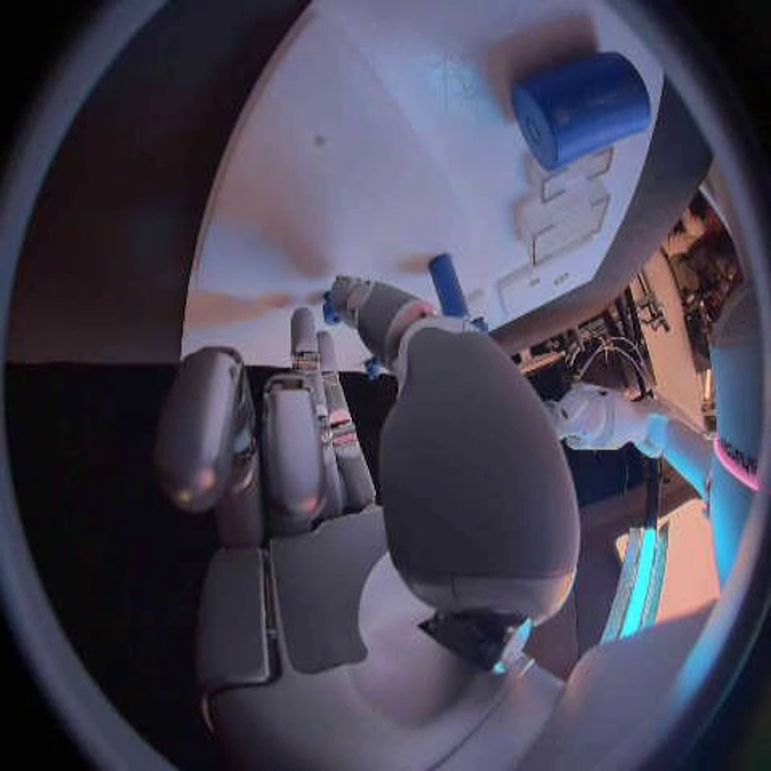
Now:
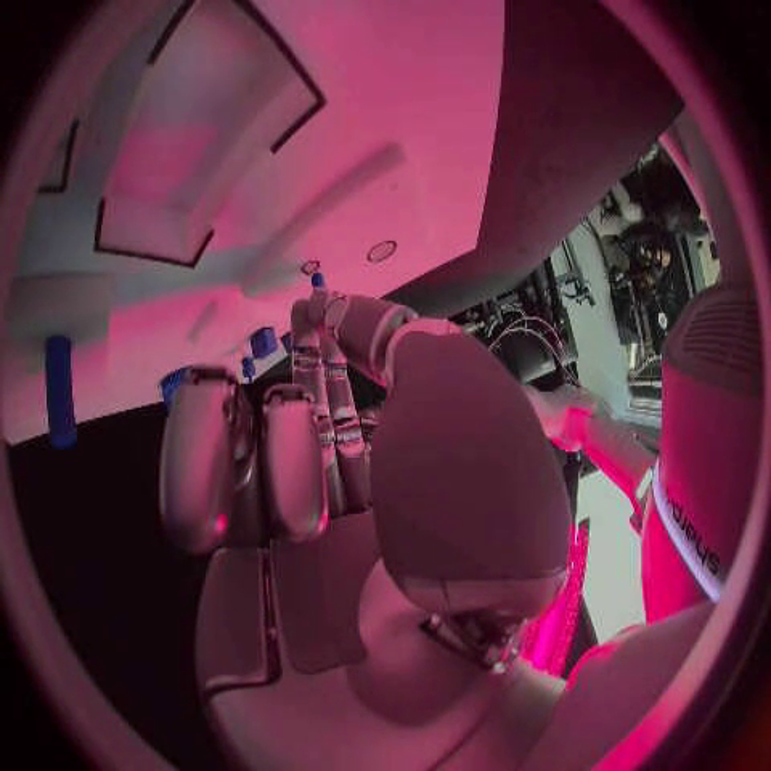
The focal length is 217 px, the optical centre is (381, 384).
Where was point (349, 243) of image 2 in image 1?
[551, 272]
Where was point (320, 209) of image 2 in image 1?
[556, 253]
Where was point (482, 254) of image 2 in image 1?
[592, 284]
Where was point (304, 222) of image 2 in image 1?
[548, 257]
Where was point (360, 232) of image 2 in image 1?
[558, 266]
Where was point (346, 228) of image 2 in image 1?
[556, 264]
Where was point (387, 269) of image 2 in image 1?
[551, 290]
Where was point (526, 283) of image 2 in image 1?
[610, 308]
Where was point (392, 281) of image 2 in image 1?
[545, 300]
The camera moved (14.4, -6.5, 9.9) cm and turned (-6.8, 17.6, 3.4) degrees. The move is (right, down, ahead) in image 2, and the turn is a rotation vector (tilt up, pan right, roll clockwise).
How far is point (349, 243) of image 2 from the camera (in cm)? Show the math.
In image 1: (551, 272)
Lens distortion: too large to triangulate
Depth ≈ 12.7 cm
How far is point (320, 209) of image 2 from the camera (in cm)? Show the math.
In image 1: (556, 253)
Lens distortion: too large to triangulate
Depth ≈ 9.2 cm
